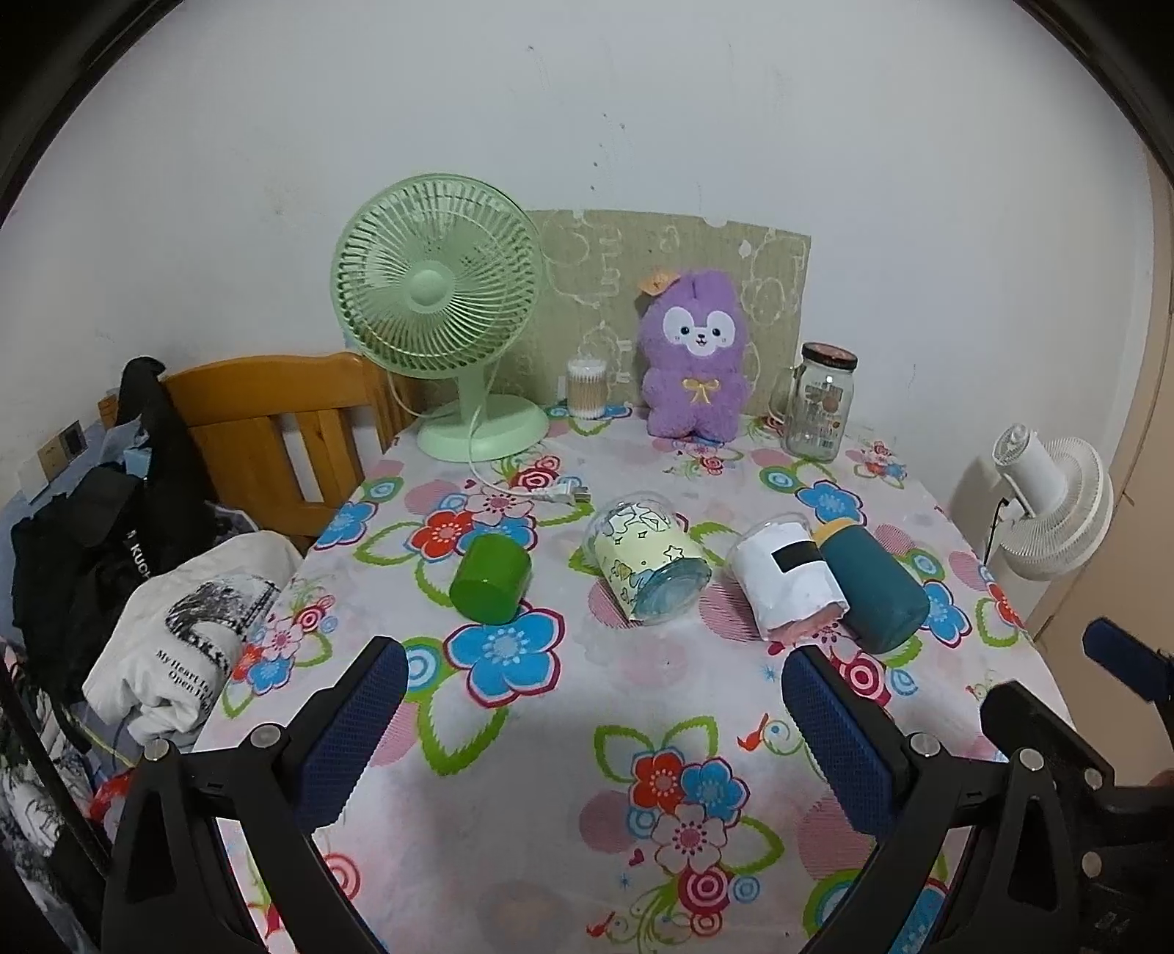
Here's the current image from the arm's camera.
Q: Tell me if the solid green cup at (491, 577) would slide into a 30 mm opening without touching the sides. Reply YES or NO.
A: NO
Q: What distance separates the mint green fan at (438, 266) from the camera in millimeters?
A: 352 mm.
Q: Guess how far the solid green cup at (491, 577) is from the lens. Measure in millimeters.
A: Roughly 300 mm from the viewpoint.
